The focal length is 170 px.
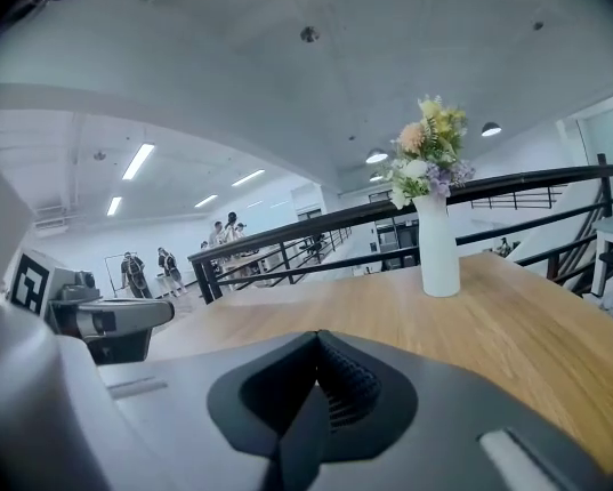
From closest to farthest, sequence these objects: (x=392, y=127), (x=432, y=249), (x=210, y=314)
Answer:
(x=432, y=249)
(x=210, y=314)
(x=392, y=127)

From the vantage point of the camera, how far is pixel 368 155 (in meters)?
3.520

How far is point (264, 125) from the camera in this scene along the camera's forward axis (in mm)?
2173

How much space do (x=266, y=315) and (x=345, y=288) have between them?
0.896 ft

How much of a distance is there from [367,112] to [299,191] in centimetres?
290.6

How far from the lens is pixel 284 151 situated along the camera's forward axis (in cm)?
271.1

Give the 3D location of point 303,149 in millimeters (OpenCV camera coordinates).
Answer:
(-92, -1967, 3270)

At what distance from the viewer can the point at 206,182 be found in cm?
461.6

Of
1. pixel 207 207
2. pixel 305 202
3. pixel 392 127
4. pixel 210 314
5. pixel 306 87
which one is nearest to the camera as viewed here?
pixel 210 314

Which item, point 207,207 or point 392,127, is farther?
point 207,207

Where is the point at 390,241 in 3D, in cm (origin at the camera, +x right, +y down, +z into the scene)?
(339.0, -16.9, 646.1)

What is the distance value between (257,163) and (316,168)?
1707 mm

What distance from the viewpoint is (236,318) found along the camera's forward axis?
55.0cm

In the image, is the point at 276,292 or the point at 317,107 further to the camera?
the point at 317,107

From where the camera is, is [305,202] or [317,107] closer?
[317,107]

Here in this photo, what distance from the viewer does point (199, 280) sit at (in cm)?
119.8

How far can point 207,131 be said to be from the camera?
145.8 centimetres

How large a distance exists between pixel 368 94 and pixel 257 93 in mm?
2085

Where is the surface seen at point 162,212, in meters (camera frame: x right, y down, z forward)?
(-4.691, -1.055, 4.755)

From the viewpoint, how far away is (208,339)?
0.438 m

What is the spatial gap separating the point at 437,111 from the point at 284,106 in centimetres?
323.9

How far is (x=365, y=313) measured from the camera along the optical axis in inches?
14.99

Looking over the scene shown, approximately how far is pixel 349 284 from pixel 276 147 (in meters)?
2.616
